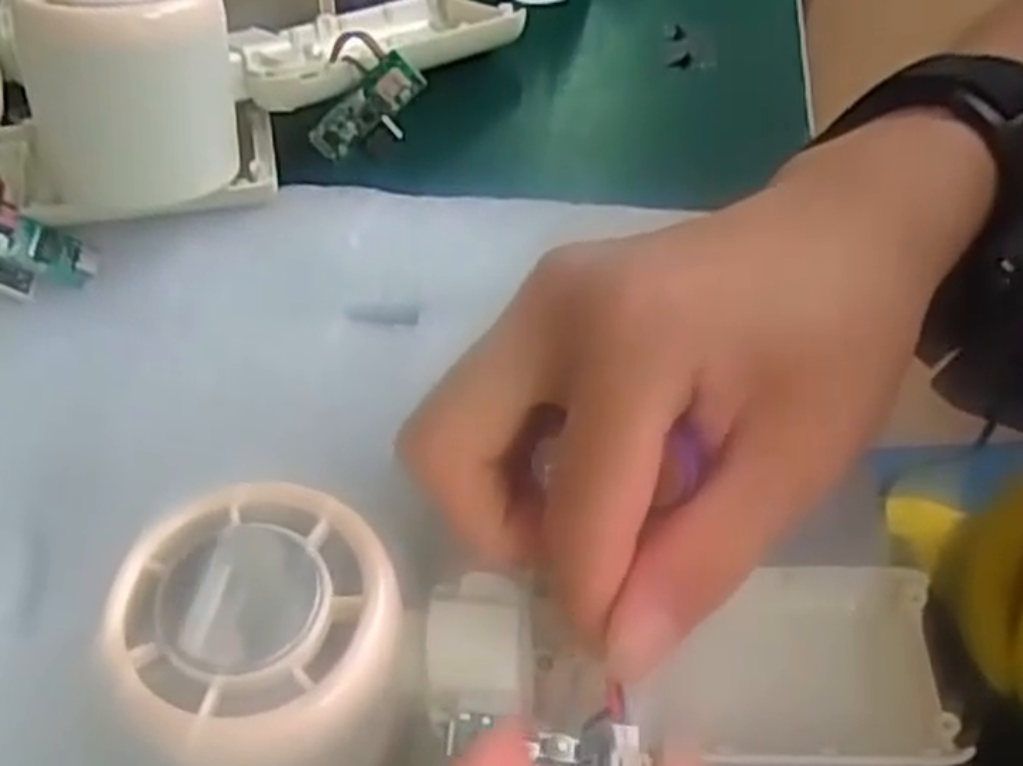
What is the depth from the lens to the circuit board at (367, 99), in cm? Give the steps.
Edges: (329, 160), (419, 71)
Physical size across the line of sight ≈ 3.9 cm
Size in pixels = √((419 - 329)² + (160 - 71)²) = 127 px
Focal length ≈ 1090 px
Distance = focal length × physical size / size in pixels = 1090 × 3.9 / 127 = 33.5 cm
